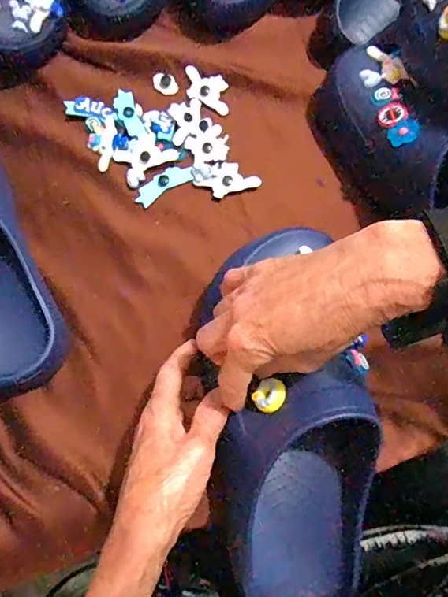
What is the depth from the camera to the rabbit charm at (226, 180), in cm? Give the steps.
Edge pixels: (192, 184), (260, 178)
Real span parallel to the image plane ≈ 6.8 cm
Span in the image = √((260 - 192)² + (184 - 178)²) = 68 px
Focal length ≈ 460 px
Depth = focal length × real span / span in the image = 460 × 6.8 / 68 = 46.0 cm
